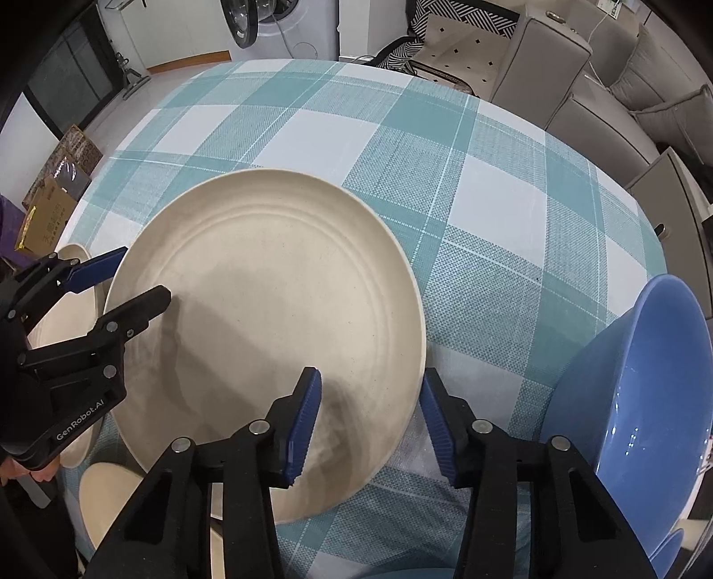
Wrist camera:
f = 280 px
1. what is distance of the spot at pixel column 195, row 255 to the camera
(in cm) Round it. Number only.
15
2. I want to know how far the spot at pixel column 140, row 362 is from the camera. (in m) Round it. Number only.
0.13
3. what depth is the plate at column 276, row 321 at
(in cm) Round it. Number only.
14
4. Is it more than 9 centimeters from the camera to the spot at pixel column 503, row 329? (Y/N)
Y
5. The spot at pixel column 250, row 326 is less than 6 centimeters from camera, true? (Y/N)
N
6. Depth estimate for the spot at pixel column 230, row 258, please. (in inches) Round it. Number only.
6
